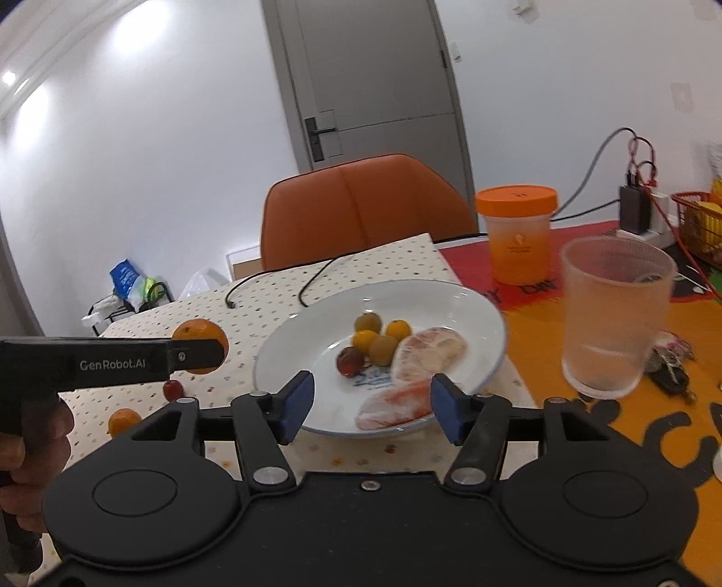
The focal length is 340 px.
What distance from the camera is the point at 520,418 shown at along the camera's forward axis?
0.08m

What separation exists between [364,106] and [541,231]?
1.49 metres

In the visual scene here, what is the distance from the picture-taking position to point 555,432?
69mm

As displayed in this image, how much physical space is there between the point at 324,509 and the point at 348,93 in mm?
1786

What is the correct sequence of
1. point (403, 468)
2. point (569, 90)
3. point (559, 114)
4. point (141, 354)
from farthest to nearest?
point (559, 114) > point (569, 90) > point (403, 468) > point (141, 354)

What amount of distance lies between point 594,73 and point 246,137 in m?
1.59

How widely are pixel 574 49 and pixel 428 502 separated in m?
0.99

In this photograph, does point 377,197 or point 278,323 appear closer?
point 278,323

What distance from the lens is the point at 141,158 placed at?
1.50m

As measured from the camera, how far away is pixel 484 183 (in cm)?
154.4

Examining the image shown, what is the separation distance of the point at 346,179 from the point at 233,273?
1261 mm

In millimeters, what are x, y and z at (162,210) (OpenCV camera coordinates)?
(-1209, -511, 1640)

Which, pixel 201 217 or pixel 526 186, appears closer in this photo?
pixel 526 186

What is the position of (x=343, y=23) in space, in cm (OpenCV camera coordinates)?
(-13.9, -141.4, 130.6)

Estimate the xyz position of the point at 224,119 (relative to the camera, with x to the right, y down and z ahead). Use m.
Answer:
(-0.771, -0.946, 1.484)

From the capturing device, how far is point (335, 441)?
0.23 metres

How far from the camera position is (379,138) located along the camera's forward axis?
158.6cm

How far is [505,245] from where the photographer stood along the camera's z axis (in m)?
0.37

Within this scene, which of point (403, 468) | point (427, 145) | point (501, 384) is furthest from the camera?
point (427, 145)

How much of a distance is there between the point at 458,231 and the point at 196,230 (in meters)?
1.56

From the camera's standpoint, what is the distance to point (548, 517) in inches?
1.62

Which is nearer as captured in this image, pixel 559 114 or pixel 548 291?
pixel 548 291

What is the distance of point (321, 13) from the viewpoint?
1.27 m
